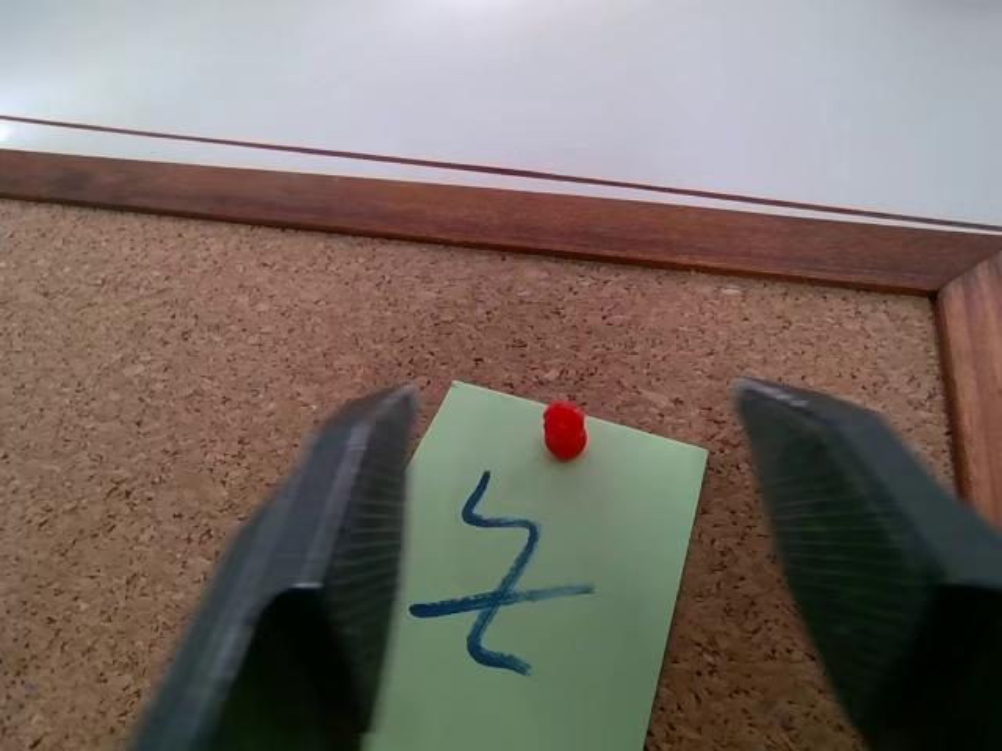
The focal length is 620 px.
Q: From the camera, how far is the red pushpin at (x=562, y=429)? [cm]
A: 11.0 cm
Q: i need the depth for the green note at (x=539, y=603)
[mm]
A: 100 mm
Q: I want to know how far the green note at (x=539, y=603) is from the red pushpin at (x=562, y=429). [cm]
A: 3.0 cm
